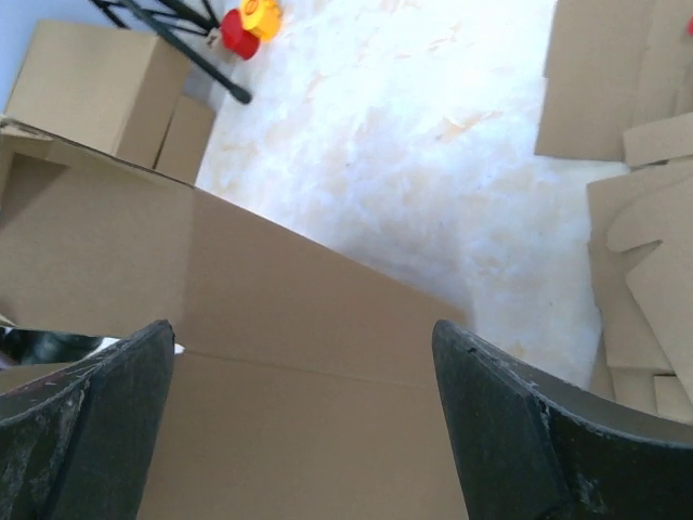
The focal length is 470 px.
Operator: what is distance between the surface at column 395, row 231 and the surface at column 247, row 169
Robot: approx. 9.4 inches
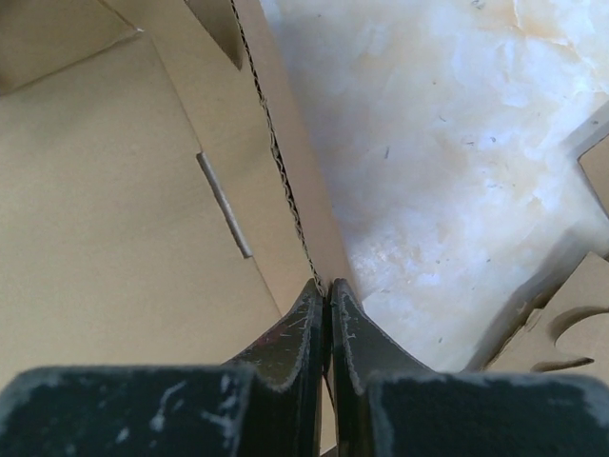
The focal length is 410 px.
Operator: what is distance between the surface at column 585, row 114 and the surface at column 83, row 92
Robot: approx. 10.1 inches
